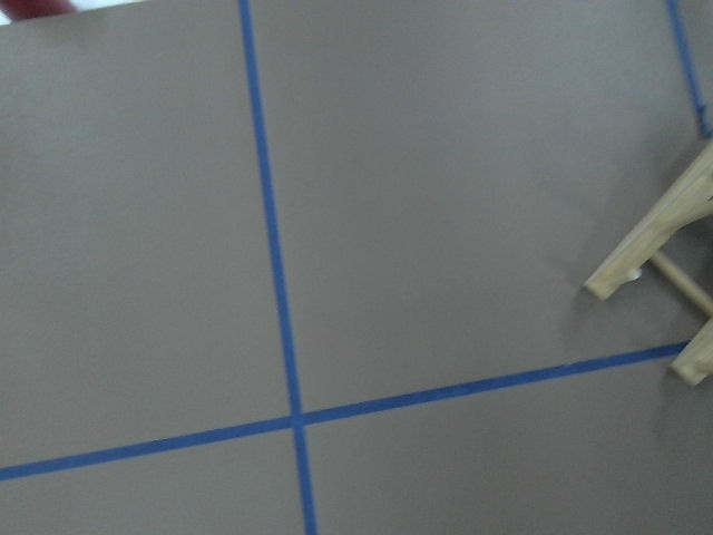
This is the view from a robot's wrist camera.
Seen from the camera, point (455,448) lies at a depth of 435 mm.
From the viewpoint of this photo, point (609,401) is 440 mm away.
Point (451,54) appears at a camera distance of 485 mm.
Judging by eye, point (266,90) is 479 mm from the camera.
Looking through the camera, point (450,426) is about 437 mm away.
The estimated depth of point (464,33) from the camera is 487 mm.
